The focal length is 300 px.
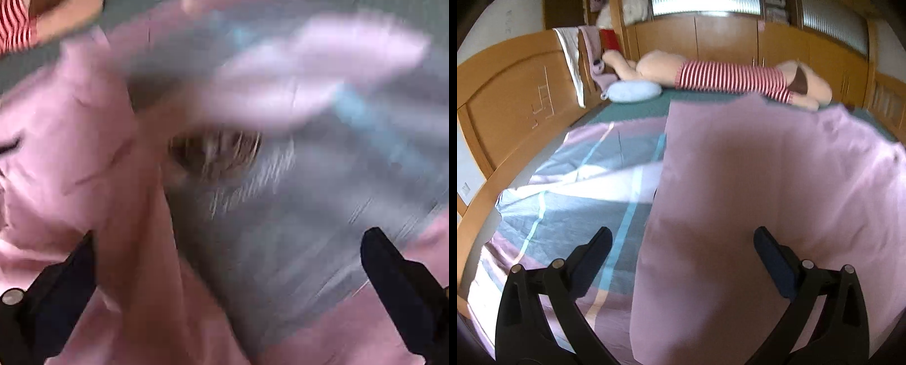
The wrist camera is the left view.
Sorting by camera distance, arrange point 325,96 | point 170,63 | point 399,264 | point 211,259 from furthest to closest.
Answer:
point 170,63, point 325,96, point 211,259, point 399,264

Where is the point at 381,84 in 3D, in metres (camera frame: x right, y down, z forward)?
(0.145, -0.087, 0.242)

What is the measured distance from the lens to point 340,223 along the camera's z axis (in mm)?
184

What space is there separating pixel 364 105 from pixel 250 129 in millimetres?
101

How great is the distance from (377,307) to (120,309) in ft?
0.466

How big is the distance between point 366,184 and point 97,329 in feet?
0.628

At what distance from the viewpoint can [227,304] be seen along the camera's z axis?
0.556ft

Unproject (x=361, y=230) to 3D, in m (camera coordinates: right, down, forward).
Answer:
(0.086, 0.033, 0.177)

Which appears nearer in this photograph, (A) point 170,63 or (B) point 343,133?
(B) point 343,133

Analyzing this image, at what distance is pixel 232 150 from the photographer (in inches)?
9.19

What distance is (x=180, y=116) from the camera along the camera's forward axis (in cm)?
26.5

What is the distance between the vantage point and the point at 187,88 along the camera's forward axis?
0.947 feet

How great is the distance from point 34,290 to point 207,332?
4.20 inches

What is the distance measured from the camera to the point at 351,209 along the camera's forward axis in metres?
0.187

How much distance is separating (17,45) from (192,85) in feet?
1.948

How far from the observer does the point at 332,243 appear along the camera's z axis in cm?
17.8

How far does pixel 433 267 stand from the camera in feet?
0.492

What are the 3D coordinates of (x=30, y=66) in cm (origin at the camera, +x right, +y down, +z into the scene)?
(-39.1, -21.6, 47.7)

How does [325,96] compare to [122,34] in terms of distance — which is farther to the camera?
[122,34]

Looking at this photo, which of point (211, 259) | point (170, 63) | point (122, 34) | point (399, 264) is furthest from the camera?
point (122, 34)

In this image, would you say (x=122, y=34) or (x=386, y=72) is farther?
(x=122, y=34)

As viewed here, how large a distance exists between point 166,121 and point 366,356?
0.782 feet

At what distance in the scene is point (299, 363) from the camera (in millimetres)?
141
